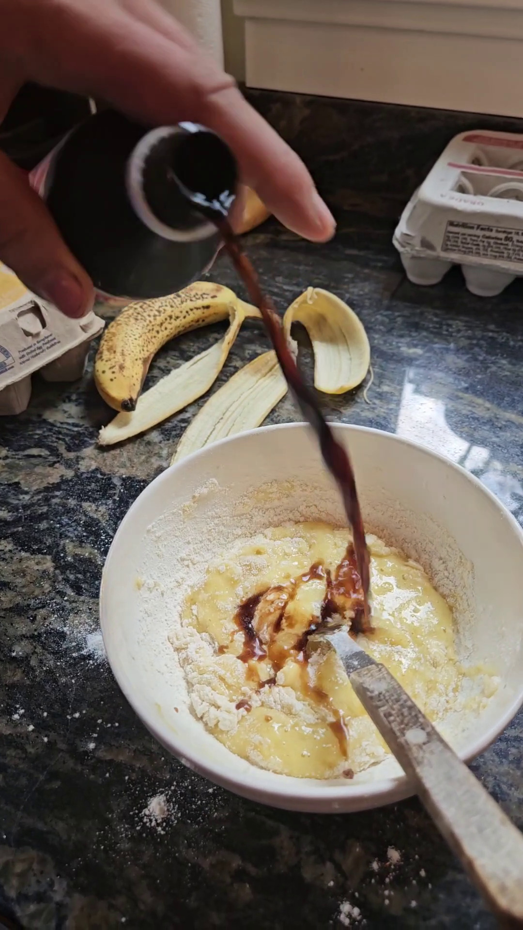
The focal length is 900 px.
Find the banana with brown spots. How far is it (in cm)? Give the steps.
Pixel: (152, 335)
Edges: (96, 381), (221, 285)
Span in the image = √((221 - 96)² + (381 - 285)²) = 158 px
True span ≈ 12.2 cm
Depth = focal length · true span / span in the image = 900 · 12.2 / 158 = 69.5 cm
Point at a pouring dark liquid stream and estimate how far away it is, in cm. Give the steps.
Pixel: (285, 360)
Edges: (188, 159), (367, 616)
Span in the image = √((367 - 188)² + (616 - 159)²) = 491 px
True span ≈ 24.2 cm
Depth = focal length · true span / span in the image = 900 · 24.2 / 491 = 44.4 cm
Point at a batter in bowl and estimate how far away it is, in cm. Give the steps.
Pixel: (275, 659)
Edges: (178, 651), (487, 676)
Span in the image = √((487 - 178)² + (676 - 651)²) = 310 px
True span ≈ 16.9 cm
Depth = focal length · true span / span in the image = 900 · 16.9 / 310 = 49.1 cm
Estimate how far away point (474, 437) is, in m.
0.622
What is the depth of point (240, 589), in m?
0.522
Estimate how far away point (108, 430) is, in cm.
63.2
